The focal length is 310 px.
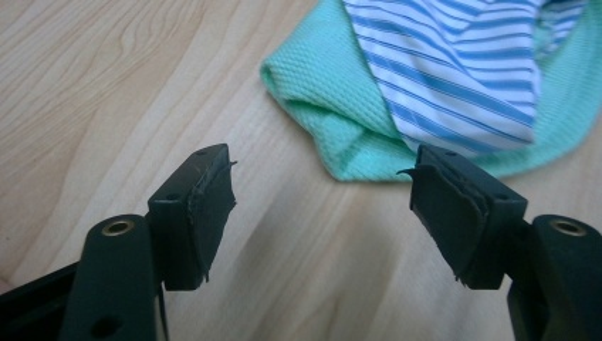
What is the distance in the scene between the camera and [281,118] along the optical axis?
14.1 cm

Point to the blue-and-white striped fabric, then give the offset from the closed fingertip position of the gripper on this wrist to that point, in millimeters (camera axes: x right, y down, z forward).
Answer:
(453, 64), offset (52, -45, 14)

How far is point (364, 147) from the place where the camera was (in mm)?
128

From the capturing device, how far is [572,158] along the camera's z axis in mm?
134

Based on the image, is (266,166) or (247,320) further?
(266,166)

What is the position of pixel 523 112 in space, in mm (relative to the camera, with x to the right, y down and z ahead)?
(83, -22, 115)

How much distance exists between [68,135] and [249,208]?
91 mm

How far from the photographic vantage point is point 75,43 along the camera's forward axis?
0.16 metres

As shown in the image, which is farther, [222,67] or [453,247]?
[222,67]

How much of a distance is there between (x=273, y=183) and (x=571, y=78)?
14.8cm

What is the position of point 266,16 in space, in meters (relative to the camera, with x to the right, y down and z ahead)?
(-0.019, -0.086, 0.171)

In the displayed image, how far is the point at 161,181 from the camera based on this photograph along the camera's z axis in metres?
0.13

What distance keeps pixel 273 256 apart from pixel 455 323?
2.68 inches

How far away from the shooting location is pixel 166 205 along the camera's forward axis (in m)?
0.07

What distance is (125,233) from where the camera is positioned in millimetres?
67

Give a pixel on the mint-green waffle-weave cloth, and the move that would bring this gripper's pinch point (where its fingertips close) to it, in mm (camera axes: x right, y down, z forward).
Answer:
[334, 112], offset (4, -26, 17)

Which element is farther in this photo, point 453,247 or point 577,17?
point 577,17

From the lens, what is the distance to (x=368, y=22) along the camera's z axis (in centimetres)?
13.7

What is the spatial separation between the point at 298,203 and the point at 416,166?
0.05 metres
